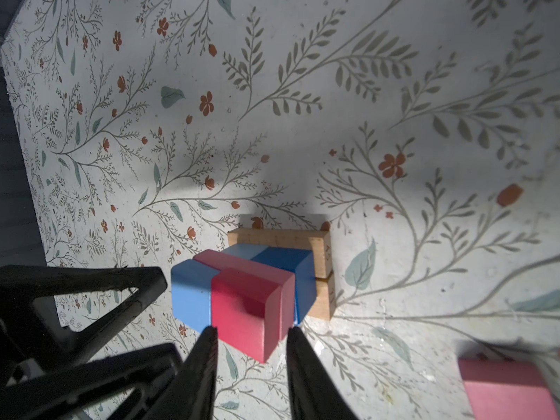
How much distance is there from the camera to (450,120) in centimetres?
12.3

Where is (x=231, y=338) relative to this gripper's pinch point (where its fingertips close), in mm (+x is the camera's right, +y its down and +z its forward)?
(-10, 7, 13)

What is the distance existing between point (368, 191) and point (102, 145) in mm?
306

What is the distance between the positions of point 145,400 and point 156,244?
19.0 centimetres

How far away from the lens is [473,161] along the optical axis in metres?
0.12

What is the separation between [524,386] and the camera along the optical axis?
0.12m

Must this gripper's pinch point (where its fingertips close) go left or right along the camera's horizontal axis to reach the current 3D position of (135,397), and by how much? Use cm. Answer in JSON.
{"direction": "left", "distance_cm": 4.1}

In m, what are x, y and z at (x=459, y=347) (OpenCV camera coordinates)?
(0.093, 0.068, 0.138)

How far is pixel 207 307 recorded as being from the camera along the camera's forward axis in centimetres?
11.3

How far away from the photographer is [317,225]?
0.16m

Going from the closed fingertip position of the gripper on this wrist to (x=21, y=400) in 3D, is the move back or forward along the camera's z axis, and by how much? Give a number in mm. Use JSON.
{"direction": "back", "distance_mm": 36}

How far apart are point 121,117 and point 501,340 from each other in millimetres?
341

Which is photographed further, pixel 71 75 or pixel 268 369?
pixel 71 75

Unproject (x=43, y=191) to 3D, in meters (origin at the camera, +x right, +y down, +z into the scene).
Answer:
(-0.437, -0.032, 0.385)

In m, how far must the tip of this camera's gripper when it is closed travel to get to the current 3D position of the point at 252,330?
0.007

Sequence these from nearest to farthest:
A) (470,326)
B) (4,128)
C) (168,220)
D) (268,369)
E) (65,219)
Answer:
1. (470,326)
2. (268,369)
3. (168,220)
4. (65,219)
5. (4,128)

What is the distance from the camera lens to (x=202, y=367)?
69 mm

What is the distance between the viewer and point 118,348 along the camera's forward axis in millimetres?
336

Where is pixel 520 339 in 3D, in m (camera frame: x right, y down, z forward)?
(0.112, 0.057, 0.127)

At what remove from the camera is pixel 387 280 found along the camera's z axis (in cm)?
14.8

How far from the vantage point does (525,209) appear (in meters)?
0.12

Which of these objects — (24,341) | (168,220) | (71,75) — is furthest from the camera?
(71,75)

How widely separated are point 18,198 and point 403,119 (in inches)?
28.12

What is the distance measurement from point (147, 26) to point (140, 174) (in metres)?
0.13

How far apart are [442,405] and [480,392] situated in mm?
32

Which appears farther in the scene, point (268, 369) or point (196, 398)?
point (268, 369)

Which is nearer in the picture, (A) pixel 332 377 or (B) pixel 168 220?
(A) pixel 332 377
